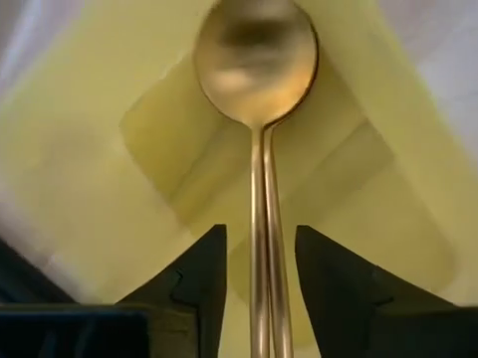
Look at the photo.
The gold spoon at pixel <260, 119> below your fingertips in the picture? No.
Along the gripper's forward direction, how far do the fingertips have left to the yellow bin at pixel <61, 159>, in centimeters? 8.0 centimeters.
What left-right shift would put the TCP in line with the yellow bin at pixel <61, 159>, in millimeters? 109 millimeters left.
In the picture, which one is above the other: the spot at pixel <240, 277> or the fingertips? The fingertips.
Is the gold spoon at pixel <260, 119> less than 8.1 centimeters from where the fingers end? Yes.
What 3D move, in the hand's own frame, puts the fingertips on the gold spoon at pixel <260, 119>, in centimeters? 0.1 centimeters right / 3.4 centimeters up / 4.0 centimeters forward.
